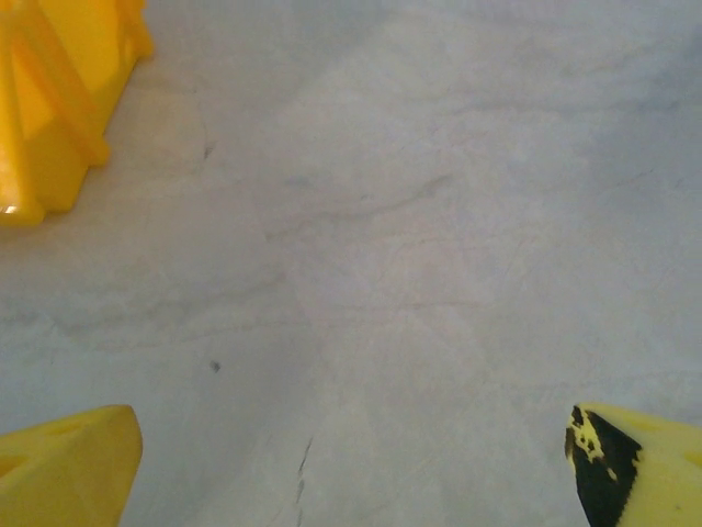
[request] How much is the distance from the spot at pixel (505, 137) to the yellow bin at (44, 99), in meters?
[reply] 0.214 m
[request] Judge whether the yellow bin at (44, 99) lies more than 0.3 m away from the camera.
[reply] No
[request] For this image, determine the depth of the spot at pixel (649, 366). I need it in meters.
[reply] 0.161 m
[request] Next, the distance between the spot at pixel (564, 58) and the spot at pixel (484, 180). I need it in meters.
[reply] 0.121 m
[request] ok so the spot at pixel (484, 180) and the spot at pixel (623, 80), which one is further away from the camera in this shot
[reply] The spot at pixel (623, 80)
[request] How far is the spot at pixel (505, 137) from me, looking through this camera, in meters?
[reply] 0.226 m
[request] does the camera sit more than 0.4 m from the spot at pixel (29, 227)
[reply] No
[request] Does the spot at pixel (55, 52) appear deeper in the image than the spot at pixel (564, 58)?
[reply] No
